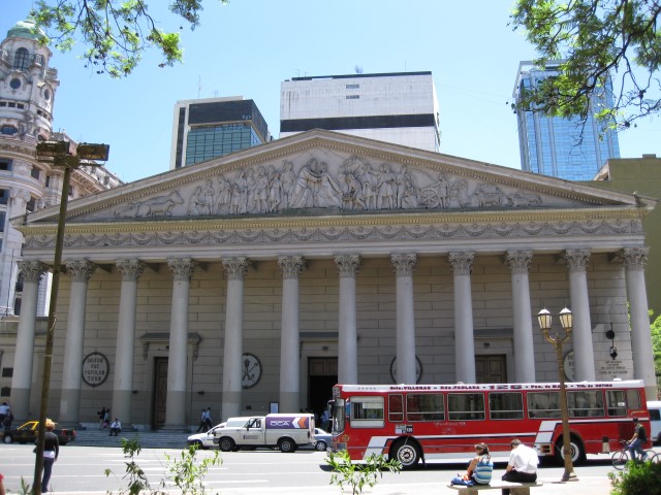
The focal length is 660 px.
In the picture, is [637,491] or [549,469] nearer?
[637,491]

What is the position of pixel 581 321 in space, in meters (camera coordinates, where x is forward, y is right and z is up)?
(33.53, 12.81, -3.76)

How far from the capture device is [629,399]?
23828mm

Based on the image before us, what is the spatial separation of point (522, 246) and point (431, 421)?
14.6 m

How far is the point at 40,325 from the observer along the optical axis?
136ft

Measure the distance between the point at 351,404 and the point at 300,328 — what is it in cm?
1597

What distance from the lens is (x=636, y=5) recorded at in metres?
12.3

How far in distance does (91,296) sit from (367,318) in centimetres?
1712

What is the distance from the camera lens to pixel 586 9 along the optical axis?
12547 millimetres

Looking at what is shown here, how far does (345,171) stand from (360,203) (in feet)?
6.90

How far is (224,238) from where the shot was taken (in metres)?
36.5

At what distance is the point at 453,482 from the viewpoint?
1427cm

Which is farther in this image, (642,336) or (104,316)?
(104,316)

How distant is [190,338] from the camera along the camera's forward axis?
3912cm

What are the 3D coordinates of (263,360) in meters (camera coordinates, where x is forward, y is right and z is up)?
(38.88, -3.93, -6.68)

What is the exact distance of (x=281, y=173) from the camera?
37000 mm

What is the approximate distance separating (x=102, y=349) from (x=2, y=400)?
8.30m

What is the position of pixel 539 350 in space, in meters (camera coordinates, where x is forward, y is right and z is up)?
(37.00, 11.75, -5.78)

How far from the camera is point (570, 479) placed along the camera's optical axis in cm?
1791

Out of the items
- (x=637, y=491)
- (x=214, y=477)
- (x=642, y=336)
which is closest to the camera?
(x=637, y=491)

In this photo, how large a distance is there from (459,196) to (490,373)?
10.4 m

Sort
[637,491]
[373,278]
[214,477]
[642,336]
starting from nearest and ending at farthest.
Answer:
[637,491] < [214,477] < [642,336] < [373,278]

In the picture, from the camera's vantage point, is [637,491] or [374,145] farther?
[374,145]
